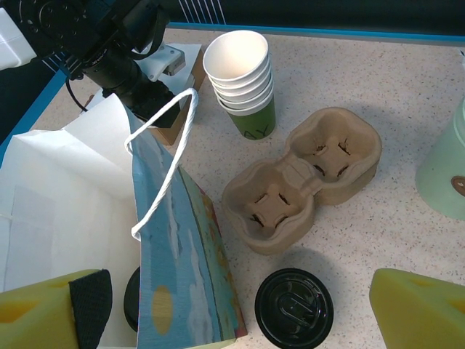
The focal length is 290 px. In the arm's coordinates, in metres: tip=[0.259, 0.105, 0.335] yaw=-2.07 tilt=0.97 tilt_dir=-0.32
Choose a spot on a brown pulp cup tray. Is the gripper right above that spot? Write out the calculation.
Brown pulp cup tray: pixel (305, 178)
Where the gripper would land: (297, 314)
Offset right in the picture: about 0.028 m
Offset up in the picture: about 0.150 m
Picture right, in the arm's axes = (cos(yaw), sin(yaw)) = (cos(-2.07), sin(-2.07)) = (-0.479, -0.878)
Picture up, in the arm's axes = (-sin(yaw), cos(yaw)) = (0.878, -0.479)
Move = offset right * picture right + offset up * picture up = 0.028 * (-0.479, -0.878) + 0.150 * (0.878, -0.479) = (0.118, -0.096) m
Goal = tip + move = (0.259, 0.105) + (0.118, -0.096) = (0.377, 0.009) m
Distance to move = sqrt(0.118^2 + (-0.096)^2) = 0.152 m
Lined up (within 0.02 m)? 0.152 >= 0.02, so no
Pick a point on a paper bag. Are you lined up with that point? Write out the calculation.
Paper bag: pixel (175, 270)
Where the gripper would land: (297, 314)
Offset right in the picture: about -0.078 m
Offset up in the picture: about 0.026 m
Picture right, in the arm's axes = (cos(yaw), sin(yaw)) = (cos(-2.07), sin(-2.07)) = (-0.479, -0.878)
Picture up, in the arm's axes = (-sin(yaw), cos(yaw)) = (0.878, -0.479)
Move = offset right * picture right + offset up * picture up = -0.078 * (-0.479, -0.878) + 0.026 * (0.878, -0.479) = (0.060, 0.056) m
Goal = tip + move = (0.259, 0.105) + (0.060, 0.056) = (0.319, 0.161) m
Distance to move = sqrt(0.060^2 + 0.056^2) = 0.082 m
Lined up (within 0.02 m)? 0.082 >= 0.02, so no
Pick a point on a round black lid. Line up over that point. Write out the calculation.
Round black lid: pixel (131, 299)
Where the gripper would land: (297, 314)
Offset right in the picture: about -0.171 m
Offset up in the picture: about 0.014 m
Picture right, in the arm's axes = (cos(yaw), sin(yaw)) = (cos(-2.07), sin(-2.07)) = (-0.479, -0.878)
Picture up, in the arm's axes = (-sin(yaw), cos(yaw)) = (0.878, -0.479)
Move = offset right * picture right + offset up * picture up = -0.171 * (-0.479, -0.878) + 0.014 * (0.878, -0.479) = (0.094, 0.143) m
Goal = tip + move = (0.259, 0.105) + (0.094, 0.143) = (0.353, 0.248) m
Distance to move = sqrt(0.094^2 + 0.143^2) = 0.171 m
Lined up to begin with (within 0.02 m)? 0.171 >= 0.02, so no
